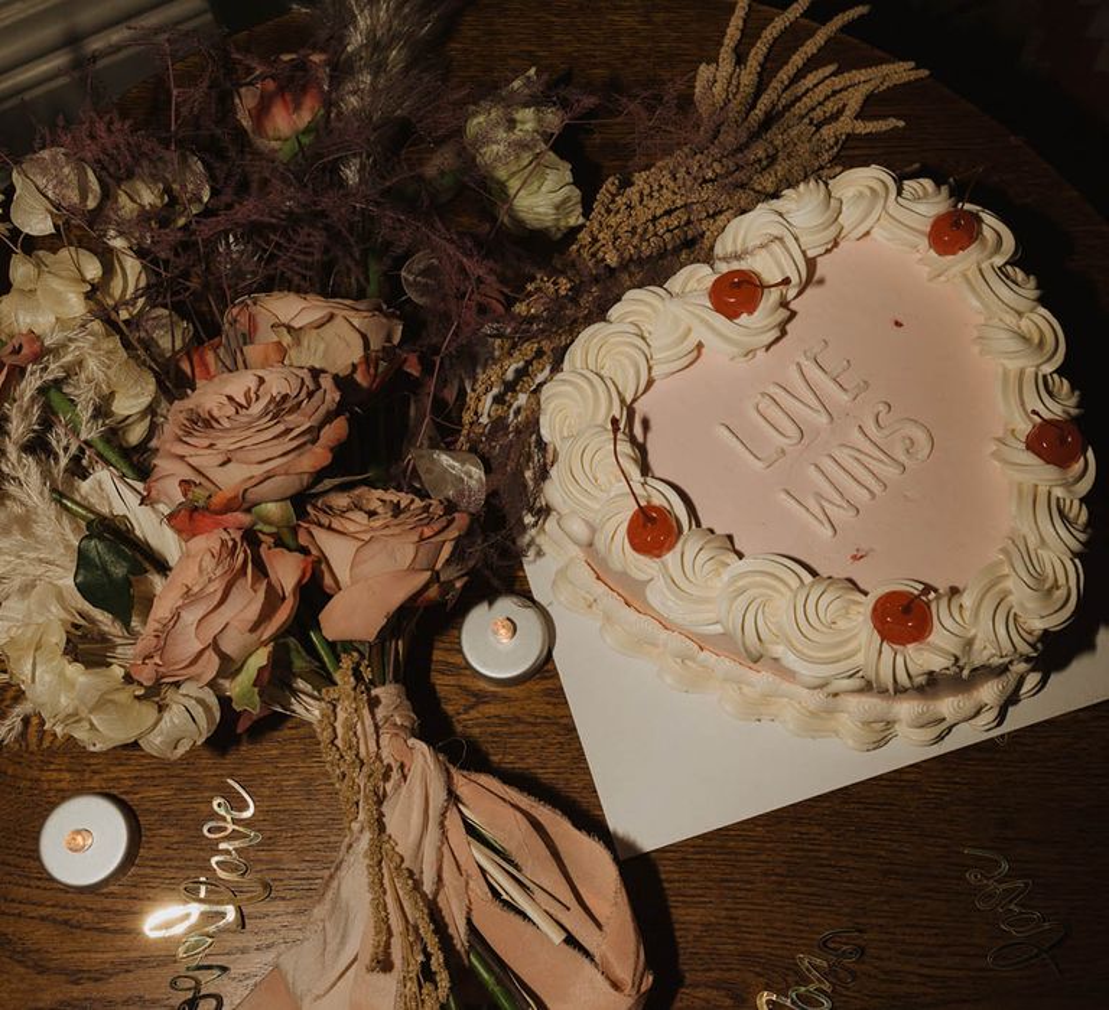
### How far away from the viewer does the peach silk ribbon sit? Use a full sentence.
The peach silk ribbon sits 0.645 m from the camera.

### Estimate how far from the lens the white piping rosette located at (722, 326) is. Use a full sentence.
The estimated depth of the white piping rosette located at (722, 326) from the camera is 0.701 m.

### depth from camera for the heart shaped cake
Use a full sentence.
The depth of the heart shaped cake is 0.694 m.

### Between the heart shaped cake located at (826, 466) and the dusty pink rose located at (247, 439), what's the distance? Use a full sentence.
distance from the heart shaped cake located at (826, 466) to the dusty pink rose located at (247, 439) is roughly 0.253 m

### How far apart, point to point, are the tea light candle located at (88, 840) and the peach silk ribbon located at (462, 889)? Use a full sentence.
The Euclidean distance from the tea light candle located at (88, 840) to the peach silk ribbon located at (462, 889) measures 0.156 m.

